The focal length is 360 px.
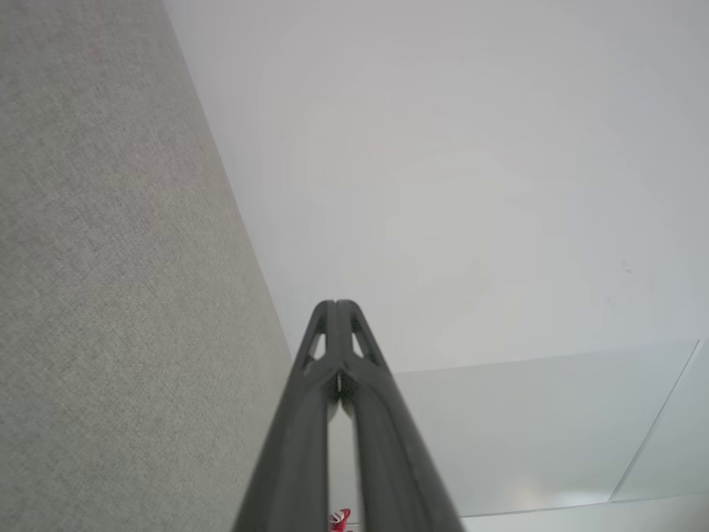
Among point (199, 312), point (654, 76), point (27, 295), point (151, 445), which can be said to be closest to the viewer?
point (27, 295)

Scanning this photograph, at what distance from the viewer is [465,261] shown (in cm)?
64.8

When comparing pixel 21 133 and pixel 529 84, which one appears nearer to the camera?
pixel 21 133

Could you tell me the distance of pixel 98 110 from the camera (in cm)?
20.5

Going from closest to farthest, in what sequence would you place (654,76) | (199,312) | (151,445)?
(151,445) < (199,312) < (654,76)

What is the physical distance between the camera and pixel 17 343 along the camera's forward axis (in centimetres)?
14.4

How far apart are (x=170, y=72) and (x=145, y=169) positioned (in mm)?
120

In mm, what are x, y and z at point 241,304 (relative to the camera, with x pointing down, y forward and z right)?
(40, 377, -118)

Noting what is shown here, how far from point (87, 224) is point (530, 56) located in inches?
20.68

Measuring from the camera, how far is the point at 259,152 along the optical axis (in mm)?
543

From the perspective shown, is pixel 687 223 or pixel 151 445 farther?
pixel 687 223

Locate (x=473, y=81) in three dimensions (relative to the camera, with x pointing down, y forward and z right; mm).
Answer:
(-249, 486, 161)

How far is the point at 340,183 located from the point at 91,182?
40.3 centimetres

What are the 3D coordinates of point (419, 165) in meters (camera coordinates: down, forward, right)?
(-0.154, 0.551, 0.098)

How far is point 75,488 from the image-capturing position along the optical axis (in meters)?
0.164

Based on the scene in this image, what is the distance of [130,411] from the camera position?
0.661 feet

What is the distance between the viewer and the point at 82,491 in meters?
0.168

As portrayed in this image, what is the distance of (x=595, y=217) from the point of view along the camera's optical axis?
1.949ft

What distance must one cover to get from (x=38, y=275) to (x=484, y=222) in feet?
1.900

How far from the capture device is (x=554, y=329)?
0.731 meters

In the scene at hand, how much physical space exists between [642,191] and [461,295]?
0.324 m

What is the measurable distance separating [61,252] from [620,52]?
2.005 feet
